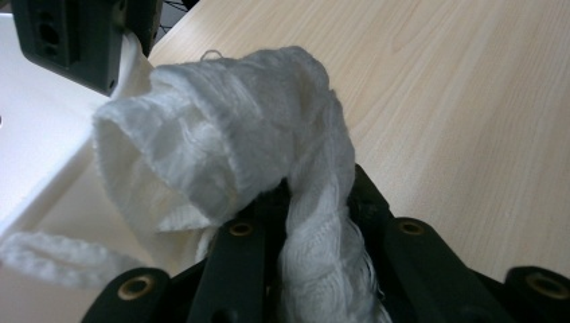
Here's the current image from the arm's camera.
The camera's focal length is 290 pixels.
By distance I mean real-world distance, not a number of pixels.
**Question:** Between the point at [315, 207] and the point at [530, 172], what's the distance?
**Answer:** 16 centimetres.

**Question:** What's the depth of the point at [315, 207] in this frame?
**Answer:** 7 centimetres.

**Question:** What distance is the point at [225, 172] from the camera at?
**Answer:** 7 centimetres.

